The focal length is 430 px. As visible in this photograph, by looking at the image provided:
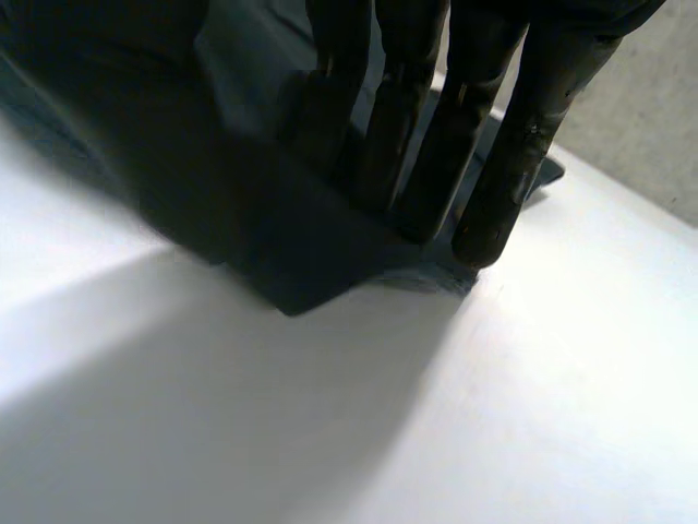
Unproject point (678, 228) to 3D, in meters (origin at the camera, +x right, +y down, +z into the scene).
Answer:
(0.422, -0.038, 0.538)

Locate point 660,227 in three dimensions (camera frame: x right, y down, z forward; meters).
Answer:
(0.373, -0.036, 0.504)

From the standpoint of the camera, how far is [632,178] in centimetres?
60.1

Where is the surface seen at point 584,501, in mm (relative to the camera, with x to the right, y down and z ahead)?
(69, 70, 123)

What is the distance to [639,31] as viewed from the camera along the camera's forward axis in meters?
0.546

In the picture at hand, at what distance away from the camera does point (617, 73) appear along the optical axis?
57.2cm

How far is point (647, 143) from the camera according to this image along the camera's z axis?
22.82 inches

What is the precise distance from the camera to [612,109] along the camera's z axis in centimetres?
58.7

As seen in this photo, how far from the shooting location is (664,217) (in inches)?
22.00

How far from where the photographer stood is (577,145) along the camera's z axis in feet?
2.038

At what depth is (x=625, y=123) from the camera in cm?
58.6

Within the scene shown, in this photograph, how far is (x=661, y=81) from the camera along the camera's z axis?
551 mm
